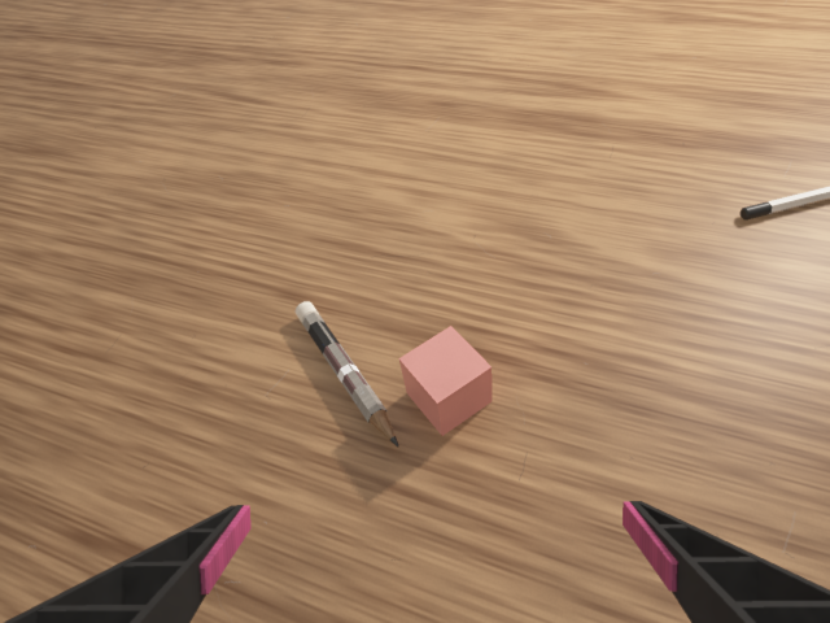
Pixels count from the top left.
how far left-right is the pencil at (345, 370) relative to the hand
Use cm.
left: 4 centimeters
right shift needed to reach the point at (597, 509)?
yes
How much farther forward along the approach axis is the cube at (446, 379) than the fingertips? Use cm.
9 centimeters
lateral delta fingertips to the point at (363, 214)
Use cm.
left: 4 centimeters
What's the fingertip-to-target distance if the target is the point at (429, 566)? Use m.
0.08 meters
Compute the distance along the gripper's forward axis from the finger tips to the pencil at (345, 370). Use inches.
5 inches
